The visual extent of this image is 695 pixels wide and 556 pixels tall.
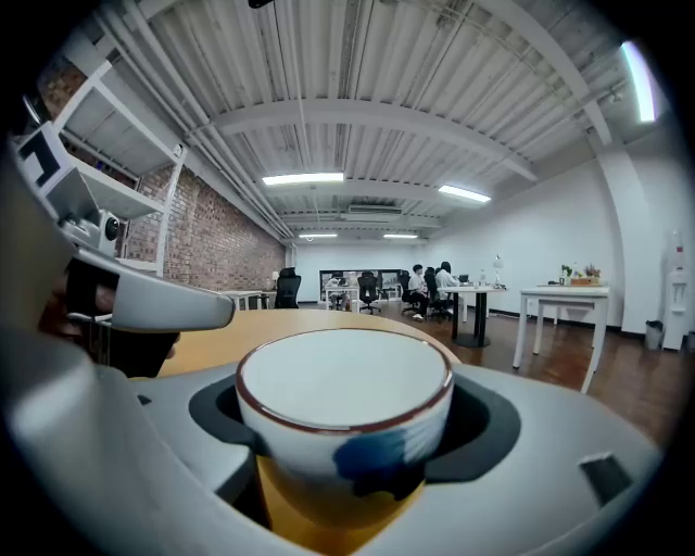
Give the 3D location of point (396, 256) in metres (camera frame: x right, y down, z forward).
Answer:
(1.398, -0.572, 4.443)

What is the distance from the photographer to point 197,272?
1632mm

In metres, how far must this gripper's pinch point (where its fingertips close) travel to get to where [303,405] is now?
0.04

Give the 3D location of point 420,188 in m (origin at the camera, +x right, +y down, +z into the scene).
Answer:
(1.477, -1.777, 2.879)

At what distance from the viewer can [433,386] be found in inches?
2.63

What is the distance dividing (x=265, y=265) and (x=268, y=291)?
4.410ft

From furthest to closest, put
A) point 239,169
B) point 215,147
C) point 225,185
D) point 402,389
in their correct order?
point 225,185 > point 239,169 > point 215,147 > point 402,389

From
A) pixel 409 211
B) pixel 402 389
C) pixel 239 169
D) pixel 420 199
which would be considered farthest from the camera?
pixel 409 211

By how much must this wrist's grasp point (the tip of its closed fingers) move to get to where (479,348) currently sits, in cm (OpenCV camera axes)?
(144.1, 71.3, 130.1)

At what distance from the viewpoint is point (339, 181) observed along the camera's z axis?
8.962ft

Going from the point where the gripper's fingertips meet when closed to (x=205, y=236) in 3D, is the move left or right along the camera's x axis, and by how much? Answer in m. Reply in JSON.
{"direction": "left", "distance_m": 1.883}

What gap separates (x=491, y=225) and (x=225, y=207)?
198.90 inches

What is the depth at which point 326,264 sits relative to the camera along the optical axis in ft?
14.79

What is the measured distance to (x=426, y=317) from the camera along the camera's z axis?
9.687 ft

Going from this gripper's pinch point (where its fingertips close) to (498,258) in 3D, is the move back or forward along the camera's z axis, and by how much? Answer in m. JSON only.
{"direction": "forward", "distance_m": 1.282}

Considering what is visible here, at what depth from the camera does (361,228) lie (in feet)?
14.53

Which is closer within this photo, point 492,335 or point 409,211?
point 492,335

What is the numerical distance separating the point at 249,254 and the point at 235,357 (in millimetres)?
3305

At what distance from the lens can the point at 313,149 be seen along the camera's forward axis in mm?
1977

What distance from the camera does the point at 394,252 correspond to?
445.4cm

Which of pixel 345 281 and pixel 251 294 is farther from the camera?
pixel 345 281

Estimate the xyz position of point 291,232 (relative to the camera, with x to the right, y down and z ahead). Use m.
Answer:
(-1.562, -1.256, 4.421)

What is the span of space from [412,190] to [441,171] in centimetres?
66.7

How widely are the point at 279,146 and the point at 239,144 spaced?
57.0 cm

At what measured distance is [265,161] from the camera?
2.09 metres

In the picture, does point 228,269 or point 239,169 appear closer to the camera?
point 239,169

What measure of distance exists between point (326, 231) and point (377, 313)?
8.401 ft
